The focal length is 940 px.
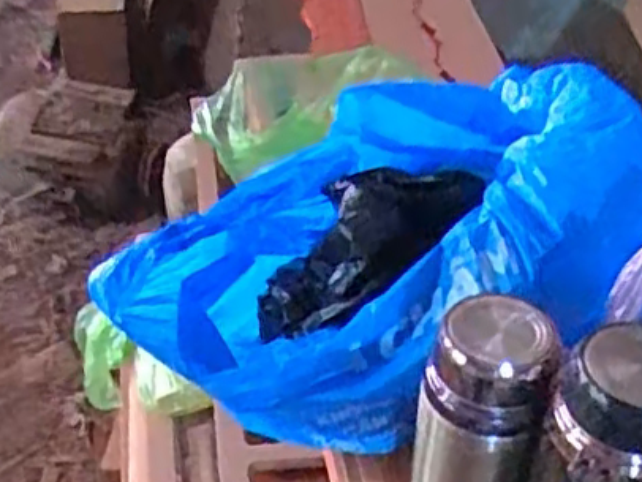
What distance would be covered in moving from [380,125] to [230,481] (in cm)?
43.8

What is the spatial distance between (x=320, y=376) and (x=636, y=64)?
169.8 cm

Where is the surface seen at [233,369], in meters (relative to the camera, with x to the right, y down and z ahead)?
(-0.076, 0.111, 0.814)

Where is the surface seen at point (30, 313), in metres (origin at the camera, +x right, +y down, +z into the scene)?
(-0.628, 0.157, 2.009)

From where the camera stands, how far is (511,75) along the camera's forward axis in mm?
1012

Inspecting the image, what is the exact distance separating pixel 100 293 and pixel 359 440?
0.27 metres

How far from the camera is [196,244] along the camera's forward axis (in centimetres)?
89.0

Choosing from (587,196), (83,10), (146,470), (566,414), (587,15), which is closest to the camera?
(566,414)

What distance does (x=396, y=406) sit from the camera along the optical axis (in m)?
0.82

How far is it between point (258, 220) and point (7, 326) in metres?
1.26

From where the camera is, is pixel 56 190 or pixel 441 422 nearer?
pixel 441 422

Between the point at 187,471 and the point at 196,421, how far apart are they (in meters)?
0.07

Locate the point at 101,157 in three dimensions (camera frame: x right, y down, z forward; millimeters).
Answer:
(-512, -196, 2196)

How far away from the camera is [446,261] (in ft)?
2.72

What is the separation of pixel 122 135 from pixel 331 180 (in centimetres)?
135.5

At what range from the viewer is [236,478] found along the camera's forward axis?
1.06m

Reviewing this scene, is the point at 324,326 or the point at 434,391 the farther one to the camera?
the point at 324,326

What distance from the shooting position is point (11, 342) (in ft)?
6.42

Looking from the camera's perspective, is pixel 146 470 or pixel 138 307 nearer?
pixel 138 307

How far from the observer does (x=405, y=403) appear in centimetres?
82.1

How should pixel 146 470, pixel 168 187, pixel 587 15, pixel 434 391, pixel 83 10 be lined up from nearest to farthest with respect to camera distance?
1. pixel 434 391
2. pixel 146 470
3. pixel 168 187
4. pixel 587 15
5. pixel 83 10

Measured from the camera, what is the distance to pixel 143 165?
2166 mm

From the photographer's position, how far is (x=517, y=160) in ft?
2.87
